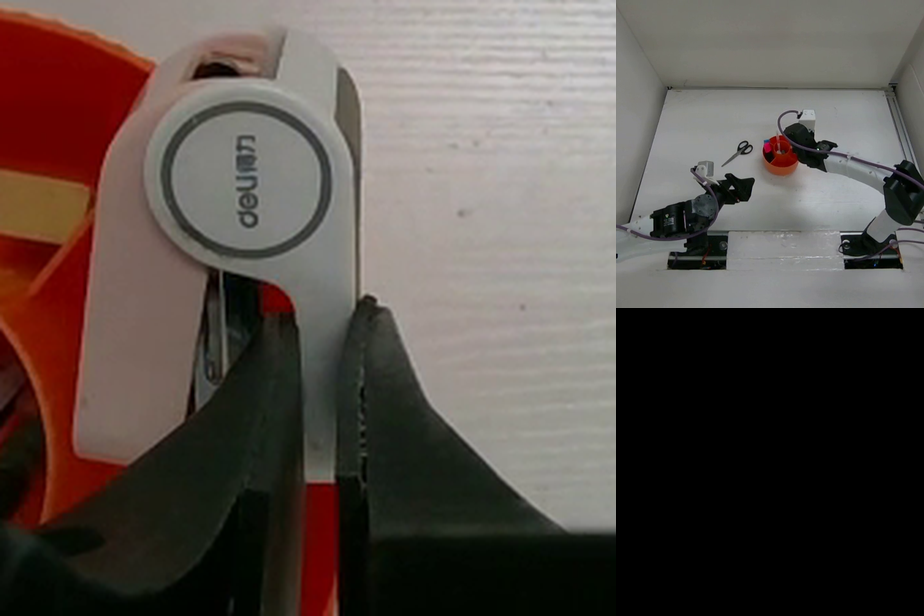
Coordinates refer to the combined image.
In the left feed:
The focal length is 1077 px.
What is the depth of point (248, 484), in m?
0.086
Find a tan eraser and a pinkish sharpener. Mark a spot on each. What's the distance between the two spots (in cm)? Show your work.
Tan eraser: pixel (33, 205), depth ≈ 20.4 cm
Pinkish sharpener: pixel (210, 256), depth ≈ 13.4 cm
Gap in the image plane ≈ 4.5 cm
Depth gap = 20.4 - 13.4 = 7.0 cm
Distance = √(gap in the image plane² + depth gap²) = √(4.5² + 7.0²) = 8.3 cm
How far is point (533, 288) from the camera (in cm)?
26.9
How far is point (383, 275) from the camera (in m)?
0.269
